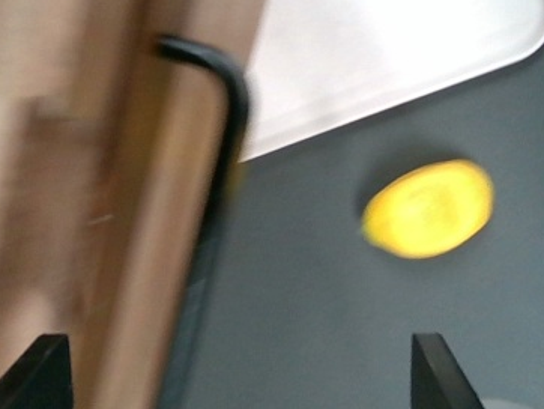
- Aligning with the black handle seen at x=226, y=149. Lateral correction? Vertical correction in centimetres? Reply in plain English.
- Pointing the fingers straight at the black handle seen at x=226, y=149 calls for a shift of 0.3 cm left and 5.0 cm up.
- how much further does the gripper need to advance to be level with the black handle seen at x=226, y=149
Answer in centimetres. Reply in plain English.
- Looking down the gripper's axis, the fingertips are behind the black handle seen at x=226, y=149 by 1.8 cm.
